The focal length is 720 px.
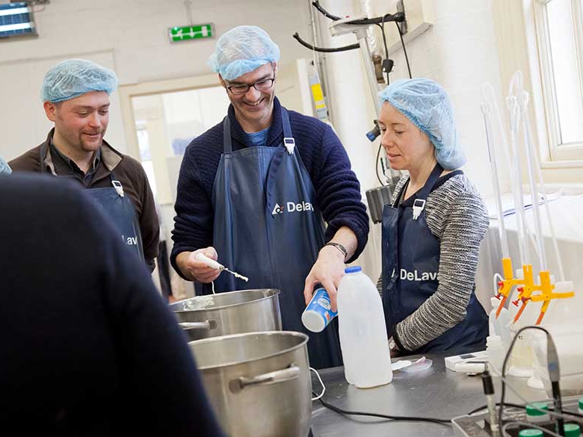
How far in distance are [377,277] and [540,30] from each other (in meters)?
1.96

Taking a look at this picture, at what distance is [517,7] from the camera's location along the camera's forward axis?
258 cm

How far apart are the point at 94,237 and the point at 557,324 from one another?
92 cm

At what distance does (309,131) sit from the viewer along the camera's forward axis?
84.3 inches

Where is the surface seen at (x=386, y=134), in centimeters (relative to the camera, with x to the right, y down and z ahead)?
(27, -24, 208)

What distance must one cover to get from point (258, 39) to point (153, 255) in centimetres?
104

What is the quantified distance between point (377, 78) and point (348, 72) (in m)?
1.36

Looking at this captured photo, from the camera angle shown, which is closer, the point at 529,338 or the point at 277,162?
the point at 529,338

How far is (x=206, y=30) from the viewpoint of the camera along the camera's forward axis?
560 cm

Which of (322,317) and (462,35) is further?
(462,35)

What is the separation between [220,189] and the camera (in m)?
2.11

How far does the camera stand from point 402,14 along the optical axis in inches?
120

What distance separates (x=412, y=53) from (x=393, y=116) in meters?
1.19

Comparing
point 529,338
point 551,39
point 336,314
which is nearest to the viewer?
point 529,338

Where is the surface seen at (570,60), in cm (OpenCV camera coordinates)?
(94, -53, 245)

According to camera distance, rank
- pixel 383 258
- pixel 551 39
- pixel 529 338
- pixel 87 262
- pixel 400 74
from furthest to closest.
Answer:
1. pixel 400 74
2. pixel 551 39
3. pixel 383 258
4. pixel 529 338
5. pixel 87 262

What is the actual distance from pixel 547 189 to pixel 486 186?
48 centimetres

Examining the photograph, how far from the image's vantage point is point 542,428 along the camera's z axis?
971mm

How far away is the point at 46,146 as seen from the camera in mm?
2394

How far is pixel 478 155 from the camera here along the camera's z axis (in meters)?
2.79

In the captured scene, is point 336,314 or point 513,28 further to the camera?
point 513,28

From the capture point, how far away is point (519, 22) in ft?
8.46

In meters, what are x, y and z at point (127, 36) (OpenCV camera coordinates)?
(-1.27, -1.41, 5.58)
